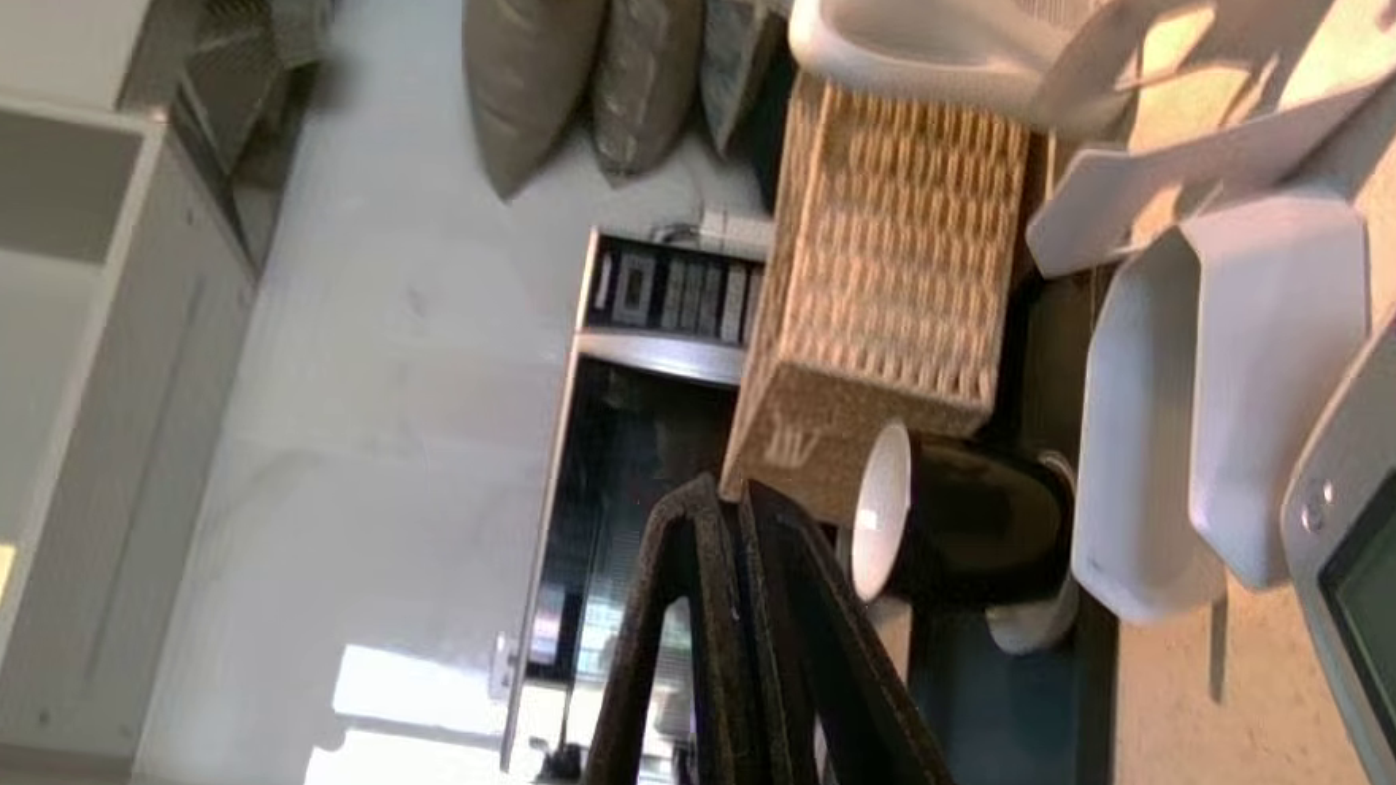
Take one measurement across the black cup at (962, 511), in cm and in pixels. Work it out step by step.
True span ≈ 8.4 cm
Opposite edges: (956, 606), (967, 441)
Apparent span = √((967 - 956)² + (606 - 441)²) = 165 px
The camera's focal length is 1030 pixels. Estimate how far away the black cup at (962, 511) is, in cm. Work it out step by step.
Depth = focal length × true span / apparent span = 1030 × 8.4 / 165 = 52.4 cm
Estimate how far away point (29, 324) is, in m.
1.43
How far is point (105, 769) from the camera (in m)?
1.23
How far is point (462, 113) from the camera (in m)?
1.63
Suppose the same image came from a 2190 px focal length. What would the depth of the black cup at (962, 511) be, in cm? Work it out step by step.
Depth = focal length × true span / apparent span = 2190 × 8.4 / 165 = 111.5 cm
